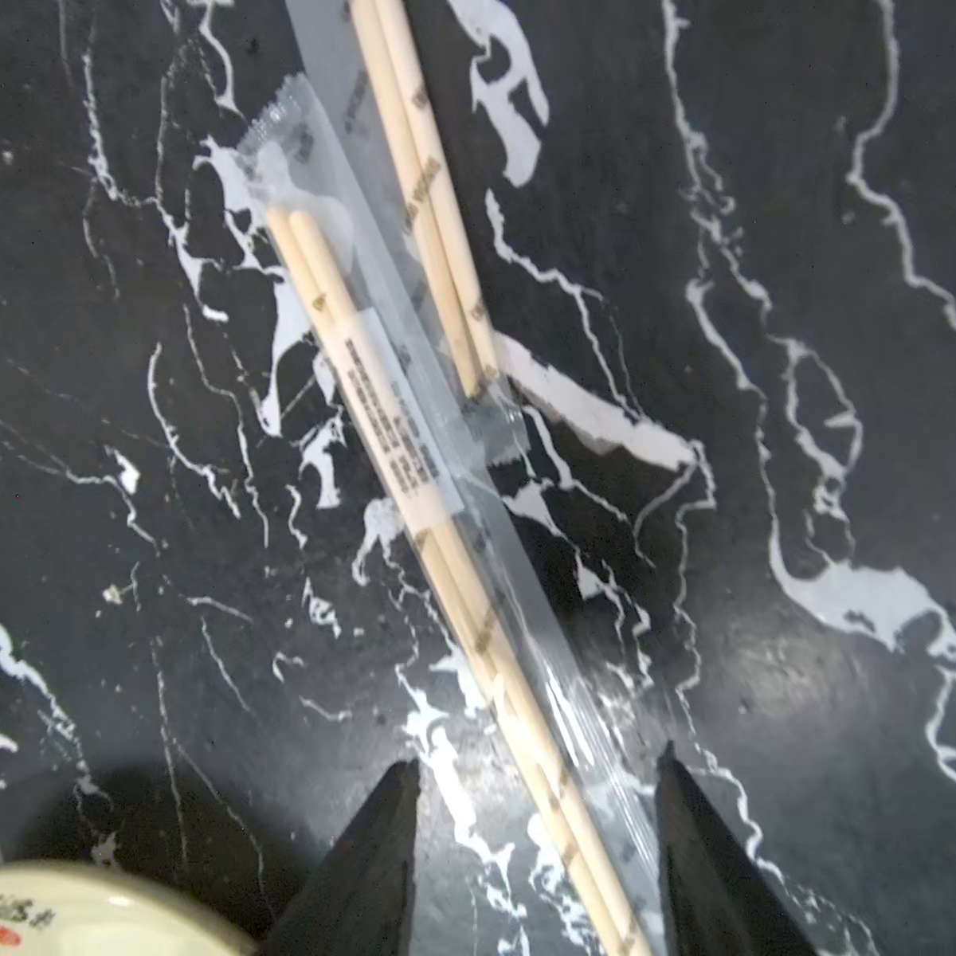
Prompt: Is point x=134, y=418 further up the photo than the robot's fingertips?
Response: Yes

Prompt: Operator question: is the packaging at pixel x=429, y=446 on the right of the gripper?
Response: No

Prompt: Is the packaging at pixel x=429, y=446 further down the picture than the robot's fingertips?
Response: No

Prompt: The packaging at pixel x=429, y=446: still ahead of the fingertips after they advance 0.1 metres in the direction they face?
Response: No

